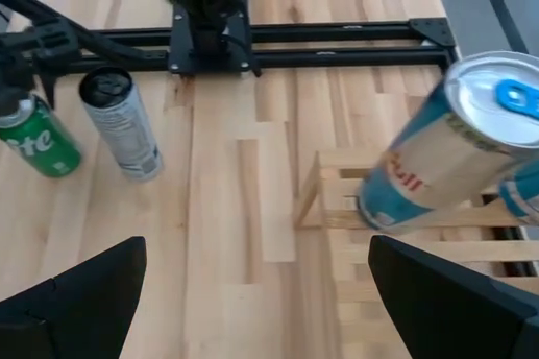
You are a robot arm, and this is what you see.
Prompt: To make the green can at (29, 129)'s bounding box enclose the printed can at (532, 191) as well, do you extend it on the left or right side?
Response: right

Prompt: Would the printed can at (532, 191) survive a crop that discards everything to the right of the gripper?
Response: no

